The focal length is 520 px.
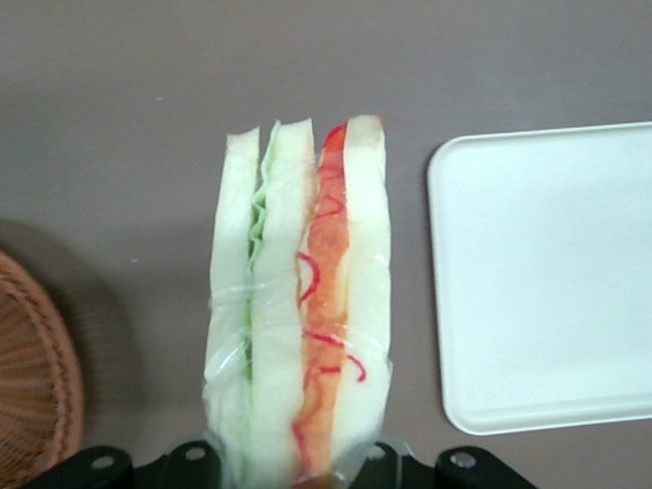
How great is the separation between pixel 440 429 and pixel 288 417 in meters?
0.40

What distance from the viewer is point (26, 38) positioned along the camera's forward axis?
44.1 cm

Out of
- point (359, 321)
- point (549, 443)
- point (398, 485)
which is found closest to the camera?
point (398, 485)

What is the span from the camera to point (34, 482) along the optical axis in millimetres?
106

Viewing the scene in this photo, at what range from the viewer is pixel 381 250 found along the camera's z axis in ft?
0.45

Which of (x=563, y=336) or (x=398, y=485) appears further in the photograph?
(x=563, y=336)

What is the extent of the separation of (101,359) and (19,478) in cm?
12.1

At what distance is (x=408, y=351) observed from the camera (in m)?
0.47

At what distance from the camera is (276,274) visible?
133mm

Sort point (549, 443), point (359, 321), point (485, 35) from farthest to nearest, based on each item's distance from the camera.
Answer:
point (549, 443) → point (485, 35) → point (359, 321)

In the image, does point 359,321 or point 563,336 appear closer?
point 359,321

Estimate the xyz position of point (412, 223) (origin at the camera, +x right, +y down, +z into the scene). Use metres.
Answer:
(0.076, -0.018, 0.457)

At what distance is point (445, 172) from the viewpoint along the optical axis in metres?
0.45

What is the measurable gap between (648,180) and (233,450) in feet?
1.53

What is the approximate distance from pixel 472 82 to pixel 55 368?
1.348 ft

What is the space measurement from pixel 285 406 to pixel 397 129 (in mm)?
366

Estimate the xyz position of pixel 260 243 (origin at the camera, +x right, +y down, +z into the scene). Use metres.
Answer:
(-0.017, 0.000, 0.139)

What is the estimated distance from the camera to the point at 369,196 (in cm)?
14.4

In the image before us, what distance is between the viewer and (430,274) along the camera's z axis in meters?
0.46

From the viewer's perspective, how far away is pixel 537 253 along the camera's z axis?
458 mm

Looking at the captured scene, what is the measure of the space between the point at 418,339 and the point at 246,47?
29.5 cm

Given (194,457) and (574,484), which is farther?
(574,484)

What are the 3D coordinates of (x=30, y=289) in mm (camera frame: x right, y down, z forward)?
(-224, 34, 399)
